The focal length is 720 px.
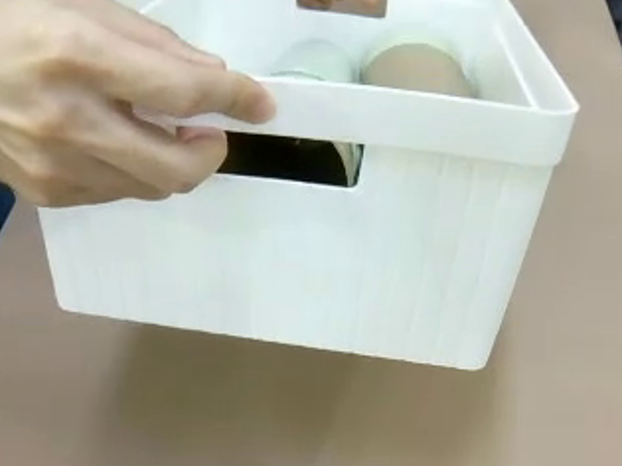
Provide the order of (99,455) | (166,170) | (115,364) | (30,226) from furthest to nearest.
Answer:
(30,226) > (115,364) > (99,455) > (166,170)

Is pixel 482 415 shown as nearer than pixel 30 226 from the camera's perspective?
Yes

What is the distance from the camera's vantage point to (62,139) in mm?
245

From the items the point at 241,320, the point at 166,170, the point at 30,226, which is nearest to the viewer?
the point at 166,170

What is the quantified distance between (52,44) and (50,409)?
0.34 meters

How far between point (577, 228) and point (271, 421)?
313 mm

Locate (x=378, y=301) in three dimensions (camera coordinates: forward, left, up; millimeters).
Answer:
(359, -34, -34)

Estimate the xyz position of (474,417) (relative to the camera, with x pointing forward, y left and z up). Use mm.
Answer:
(481, -117, -127)

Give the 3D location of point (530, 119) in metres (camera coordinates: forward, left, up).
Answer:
(0.289, -0.092, 0.049)

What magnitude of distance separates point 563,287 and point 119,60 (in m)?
0.43

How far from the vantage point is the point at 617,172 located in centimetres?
64.0

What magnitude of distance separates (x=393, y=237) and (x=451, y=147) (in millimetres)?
58

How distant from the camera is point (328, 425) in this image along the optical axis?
48.2 cm

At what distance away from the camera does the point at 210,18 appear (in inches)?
22.71

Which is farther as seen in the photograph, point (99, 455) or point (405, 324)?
point (99, 455)

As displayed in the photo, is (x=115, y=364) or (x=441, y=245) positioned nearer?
(x=441, y=245)

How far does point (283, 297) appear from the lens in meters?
0.36

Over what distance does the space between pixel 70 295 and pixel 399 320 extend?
18.2cm

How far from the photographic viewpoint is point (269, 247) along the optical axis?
0.35 m

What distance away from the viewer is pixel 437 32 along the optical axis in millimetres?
556

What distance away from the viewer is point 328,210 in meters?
0.33

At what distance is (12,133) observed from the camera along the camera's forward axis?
24.8 cm

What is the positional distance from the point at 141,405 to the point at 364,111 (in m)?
0.30
